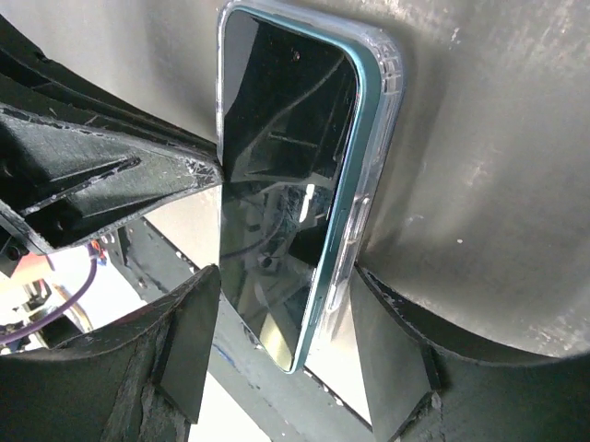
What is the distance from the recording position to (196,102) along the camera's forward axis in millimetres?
176

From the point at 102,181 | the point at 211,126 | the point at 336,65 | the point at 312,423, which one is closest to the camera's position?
the point at 336,65

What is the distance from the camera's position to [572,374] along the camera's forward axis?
0.04 metres

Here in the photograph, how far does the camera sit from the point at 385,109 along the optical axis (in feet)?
0.33

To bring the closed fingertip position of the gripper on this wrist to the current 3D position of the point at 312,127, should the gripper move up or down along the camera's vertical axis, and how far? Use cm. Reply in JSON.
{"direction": "up", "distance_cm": 5.0}

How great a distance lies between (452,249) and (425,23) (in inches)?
2.63

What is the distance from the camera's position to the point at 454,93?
96mm

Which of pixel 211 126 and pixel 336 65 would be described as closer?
pixel 336 65

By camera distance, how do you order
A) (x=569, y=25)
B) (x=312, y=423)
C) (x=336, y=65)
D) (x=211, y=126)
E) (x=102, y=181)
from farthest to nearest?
(x=312, y=423)
(x=211, y=126)
(x=102, y=181)
(x=336, y=65)
(x=569, y=25)

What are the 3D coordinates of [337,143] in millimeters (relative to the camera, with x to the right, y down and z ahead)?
(13, -24, 106)

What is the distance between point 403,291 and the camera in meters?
0.14

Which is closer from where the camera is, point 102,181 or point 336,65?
point 336,65

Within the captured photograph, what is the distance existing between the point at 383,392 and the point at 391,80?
0.09m

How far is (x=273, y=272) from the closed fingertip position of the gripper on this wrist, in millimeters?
7

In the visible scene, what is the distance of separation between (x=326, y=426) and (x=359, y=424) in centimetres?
3.2

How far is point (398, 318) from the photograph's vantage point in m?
0.09

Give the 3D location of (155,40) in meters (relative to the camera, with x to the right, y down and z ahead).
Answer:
(-0.069, -0.091, 0.177)

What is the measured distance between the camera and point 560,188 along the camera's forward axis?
8.9cm

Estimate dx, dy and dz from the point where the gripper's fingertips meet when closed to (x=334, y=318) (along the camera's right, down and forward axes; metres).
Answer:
(0.021, 0.021, 0.007)

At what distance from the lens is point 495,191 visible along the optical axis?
100mm

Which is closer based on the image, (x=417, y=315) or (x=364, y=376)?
(x=417, y=315)

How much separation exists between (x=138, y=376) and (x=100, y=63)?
0.22m

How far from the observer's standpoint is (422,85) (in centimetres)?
10.1

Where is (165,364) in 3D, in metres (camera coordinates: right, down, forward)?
(-0.031, 0.033, 0.085)

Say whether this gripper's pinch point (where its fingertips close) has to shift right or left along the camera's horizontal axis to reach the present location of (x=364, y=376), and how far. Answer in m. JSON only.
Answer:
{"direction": "right", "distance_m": 0.028}

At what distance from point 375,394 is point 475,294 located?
0.05m

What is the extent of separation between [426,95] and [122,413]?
0.10 metres
